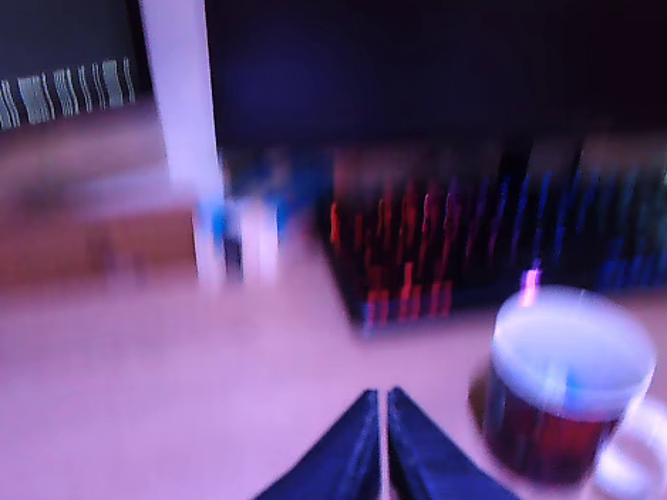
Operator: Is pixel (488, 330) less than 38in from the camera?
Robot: yes
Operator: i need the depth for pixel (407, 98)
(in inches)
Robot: 16.9in
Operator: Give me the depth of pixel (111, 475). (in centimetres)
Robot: 36.9cm
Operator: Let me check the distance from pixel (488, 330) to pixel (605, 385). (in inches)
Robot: 5.1in
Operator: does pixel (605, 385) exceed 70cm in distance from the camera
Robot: no
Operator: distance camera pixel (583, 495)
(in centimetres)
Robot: 36.6cm
